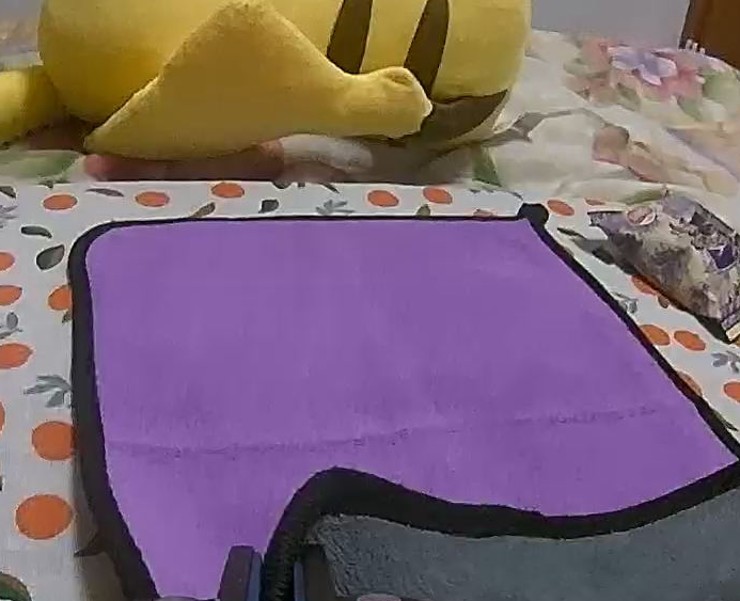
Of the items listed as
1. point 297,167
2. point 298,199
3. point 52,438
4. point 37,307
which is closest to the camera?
point 52,438

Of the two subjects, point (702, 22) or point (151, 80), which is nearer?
point (151, 80)

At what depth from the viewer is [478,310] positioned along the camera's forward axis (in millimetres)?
420

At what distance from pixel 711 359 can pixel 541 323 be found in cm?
10.9

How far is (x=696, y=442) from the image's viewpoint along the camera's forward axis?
0.357 metres

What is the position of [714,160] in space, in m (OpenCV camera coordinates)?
(0.386, -0.161, 0.821)

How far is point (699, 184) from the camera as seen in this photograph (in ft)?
2.472

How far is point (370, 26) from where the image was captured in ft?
1.882

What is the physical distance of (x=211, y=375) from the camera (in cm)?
33.5

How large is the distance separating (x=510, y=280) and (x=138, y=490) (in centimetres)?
26.1

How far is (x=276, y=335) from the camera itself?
1.205 ft

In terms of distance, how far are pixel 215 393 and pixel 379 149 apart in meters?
0.347

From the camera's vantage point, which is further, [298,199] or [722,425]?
[298,199]

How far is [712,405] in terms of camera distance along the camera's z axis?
15.50 inches

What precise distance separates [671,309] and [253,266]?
10.14 inches

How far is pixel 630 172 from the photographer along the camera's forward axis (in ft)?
2.360

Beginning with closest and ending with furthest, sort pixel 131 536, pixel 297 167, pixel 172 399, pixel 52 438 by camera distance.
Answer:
pixel 131 536, pixel 52 438, pixel 172 399, pixel 297 167

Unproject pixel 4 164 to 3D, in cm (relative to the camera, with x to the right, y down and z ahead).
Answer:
(-26.2, -10.4, 52.9)

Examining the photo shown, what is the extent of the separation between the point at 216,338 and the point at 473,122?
0.352 meters

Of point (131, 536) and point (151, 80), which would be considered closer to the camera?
point (131, 536)

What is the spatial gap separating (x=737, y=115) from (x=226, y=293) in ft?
2.749

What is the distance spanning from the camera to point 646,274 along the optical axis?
0.498 m

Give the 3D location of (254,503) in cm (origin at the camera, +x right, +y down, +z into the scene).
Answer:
(-4.1, 7.3, 27.7)
